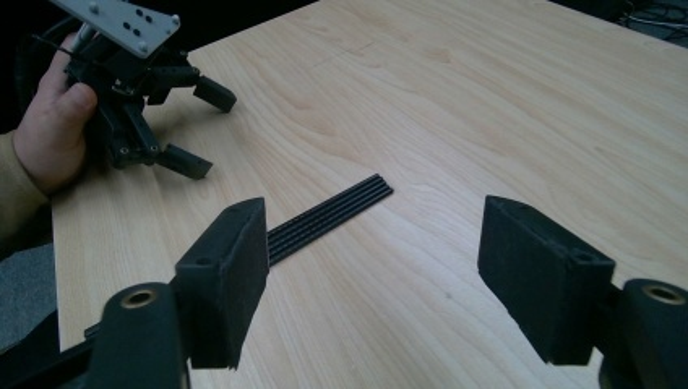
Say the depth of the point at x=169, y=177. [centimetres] Somewhere near 32.3 cm.
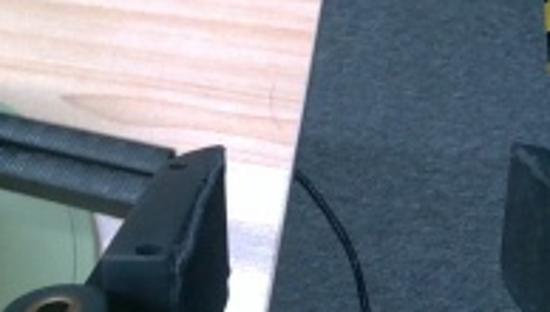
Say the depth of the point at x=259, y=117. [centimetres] Somewhere near 21.0 cm.
